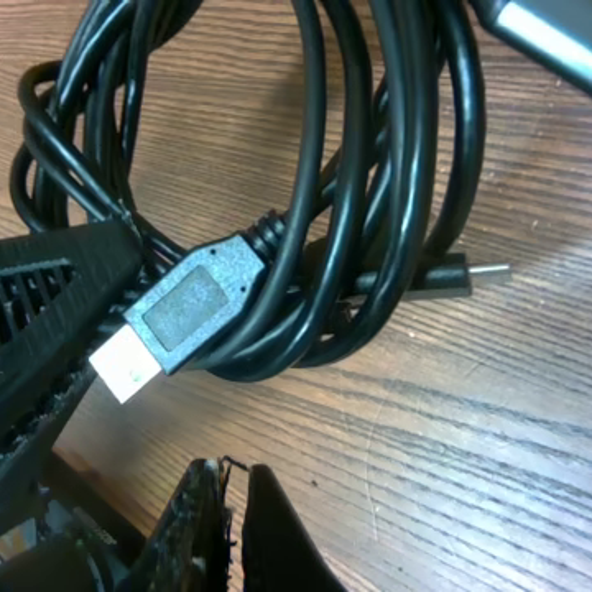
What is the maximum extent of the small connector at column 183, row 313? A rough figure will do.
About 4 cm.

